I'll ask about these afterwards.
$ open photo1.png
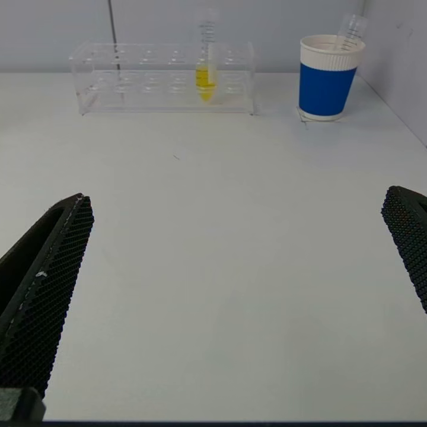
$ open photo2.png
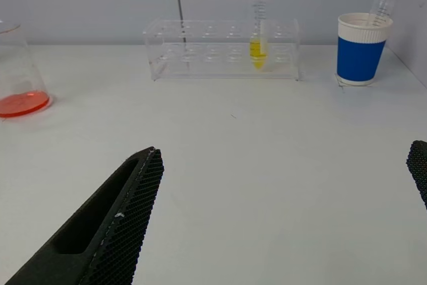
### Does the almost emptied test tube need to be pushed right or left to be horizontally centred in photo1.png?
Left.

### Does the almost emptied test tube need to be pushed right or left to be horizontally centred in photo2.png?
Left.

